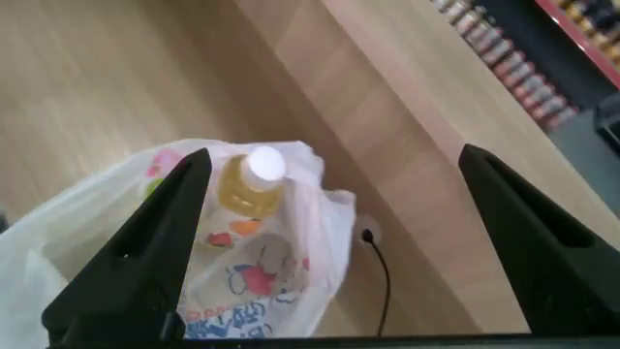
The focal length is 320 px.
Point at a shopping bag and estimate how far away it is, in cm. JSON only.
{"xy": [262, 285], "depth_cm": 41.4}
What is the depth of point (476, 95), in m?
0.357
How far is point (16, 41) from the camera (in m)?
0.410
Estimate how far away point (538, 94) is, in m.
1.591
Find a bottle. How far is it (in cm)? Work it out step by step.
Position in the image: (248, 197)
Edges: (217, 188), (277, 208)
Span in pixels = √((277 - 217)² + (208 - 188)²) = 63 px
Physical span ≈ 6.1 cm
Distance from the camera = focal length · physical span / span in pixels = 320 · 6.1 / 63 = 31.0 cm
